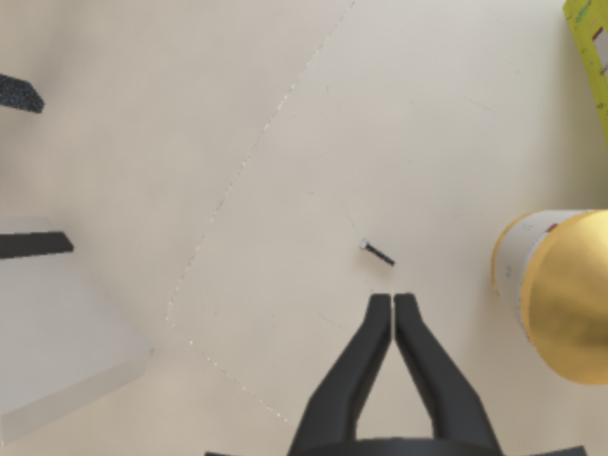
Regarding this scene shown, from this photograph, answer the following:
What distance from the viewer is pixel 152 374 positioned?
3.841ft

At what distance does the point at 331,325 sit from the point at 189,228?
0.915m

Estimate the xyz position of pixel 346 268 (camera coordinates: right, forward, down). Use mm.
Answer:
(26, 228, 25)

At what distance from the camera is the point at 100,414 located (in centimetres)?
131.6

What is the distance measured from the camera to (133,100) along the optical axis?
115.3cm

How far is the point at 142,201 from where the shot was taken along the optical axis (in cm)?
114.1

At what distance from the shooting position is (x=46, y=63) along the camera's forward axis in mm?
1384

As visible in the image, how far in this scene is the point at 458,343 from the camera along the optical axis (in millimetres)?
206

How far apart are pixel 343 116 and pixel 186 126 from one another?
0.957 metres

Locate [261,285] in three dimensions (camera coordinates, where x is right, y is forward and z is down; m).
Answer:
(-0.029, 0.249, 0.038)

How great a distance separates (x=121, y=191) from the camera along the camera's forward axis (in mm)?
1176

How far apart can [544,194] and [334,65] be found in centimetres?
15.3

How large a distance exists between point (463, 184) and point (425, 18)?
4.35 inches

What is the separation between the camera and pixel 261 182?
246 millimetres
